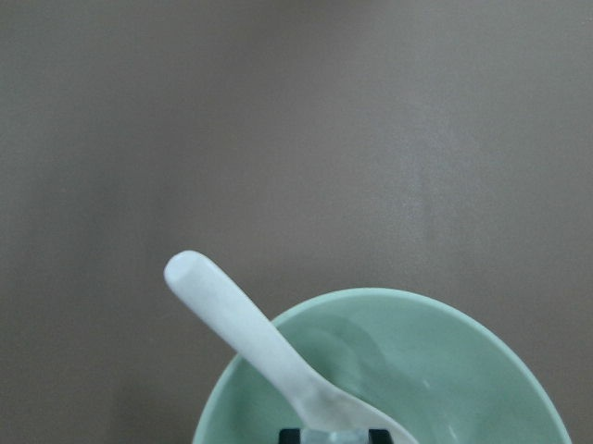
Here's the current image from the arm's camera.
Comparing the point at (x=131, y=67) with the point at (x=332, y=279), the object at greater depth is the point at (x=131, y=67).
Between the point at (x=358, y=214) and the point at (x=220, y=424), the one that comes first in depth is the point at (x=220, y=424).
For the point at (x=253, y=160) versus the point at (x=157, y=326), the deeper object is the point at (x=253, y=160).
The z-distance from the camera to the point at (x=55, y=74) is 0.28 metres.
